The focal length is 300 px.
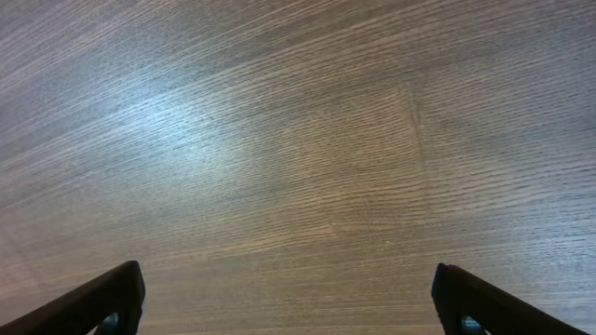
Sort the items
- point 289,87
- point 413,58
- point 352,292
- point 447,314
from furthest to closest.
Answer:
1. point 352,292
2. point 289,87
3. point 413,58
4. point 447,314

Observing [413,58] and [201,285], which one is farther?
[201,285]

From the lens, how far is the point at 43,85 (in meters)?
0.265

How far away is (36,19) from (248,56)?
186mm

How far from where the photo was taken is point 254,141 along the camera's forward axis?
0.771 ft

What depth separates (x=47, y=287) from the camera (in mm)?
349

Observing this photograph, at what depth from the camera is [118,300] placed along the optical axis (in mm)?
80

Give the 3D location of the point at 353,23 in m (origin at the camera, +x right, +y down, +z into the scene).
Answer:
(0.038, -0.092, 0.194)

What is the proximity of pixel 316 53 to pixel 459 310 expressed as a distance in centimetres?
17.2

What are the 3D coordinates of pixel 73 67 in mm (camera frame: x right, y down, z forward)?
(-187, -84, 252)

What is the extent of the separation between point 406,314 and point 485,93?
0.182 metres

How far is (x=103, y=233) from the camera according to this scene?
30.3 cm

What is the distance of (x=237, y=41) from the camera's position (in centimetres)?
21.5

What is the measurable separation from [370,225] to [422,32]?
0.458 feet

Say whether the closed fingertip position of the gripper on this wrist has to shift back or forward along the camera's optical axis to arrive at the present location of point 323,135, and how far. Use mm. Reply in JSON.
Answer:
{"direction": "forward", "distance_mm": 126}

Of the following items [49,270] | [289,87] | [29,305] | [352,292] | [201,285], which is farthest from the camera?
[29,305]

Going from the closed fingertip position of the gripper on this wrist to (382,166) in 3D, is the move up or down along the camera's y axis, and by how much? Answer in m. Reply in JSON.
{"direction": "up", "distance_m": 0.035}

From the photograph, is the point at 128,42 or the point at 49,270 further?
the point at 49,270

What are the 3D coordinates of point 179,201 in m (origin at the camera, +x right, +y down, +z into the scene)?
(-0.103, 0.031, 0.269)

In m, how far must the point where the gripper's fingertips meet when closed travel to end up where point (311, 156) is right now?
0.140

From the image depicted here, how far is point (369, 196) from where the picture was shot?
227 millimetres

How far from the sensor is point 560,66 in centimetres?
17.6

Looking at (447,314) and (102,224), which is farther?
(102,224)

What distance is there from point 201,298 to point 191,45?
9.21 inches

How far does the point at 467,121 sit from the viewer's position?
0.643ft

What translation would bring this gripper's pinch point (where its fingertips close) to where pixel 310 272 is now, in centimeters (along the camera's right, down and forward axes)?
(1.3, 5.6, 16.5)
